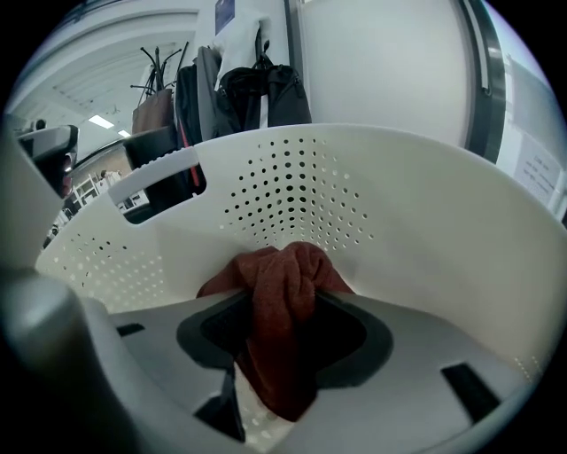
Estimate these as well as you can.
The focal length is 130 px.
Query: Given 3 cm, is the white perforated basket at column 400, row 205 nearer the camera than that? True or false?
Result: False
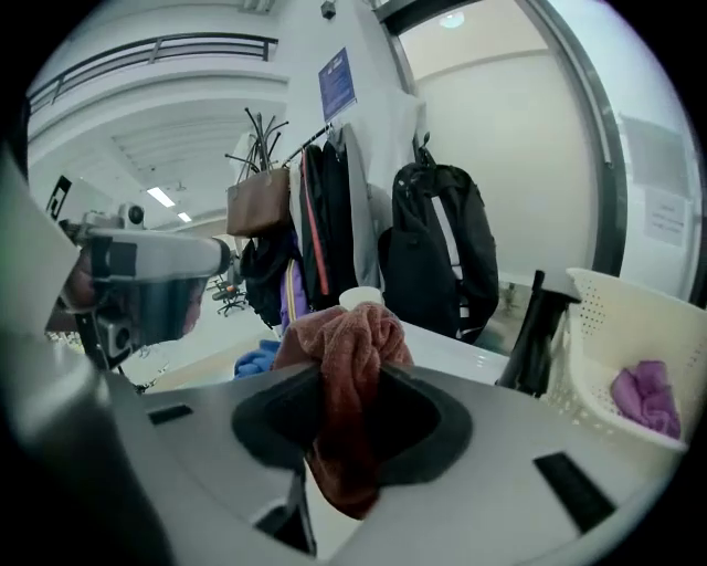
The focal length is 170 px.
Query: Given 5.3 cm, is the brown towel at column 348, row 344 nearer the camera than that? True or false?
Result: False
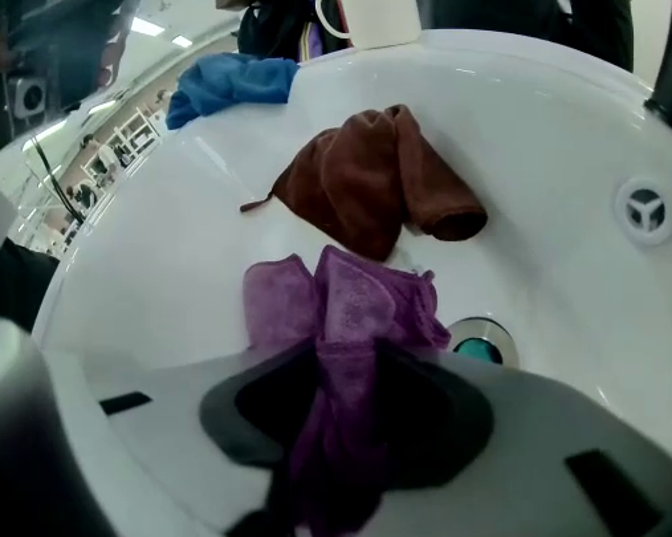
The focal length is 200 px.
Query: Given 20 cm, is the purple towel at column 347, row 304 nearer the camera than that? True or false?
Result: True
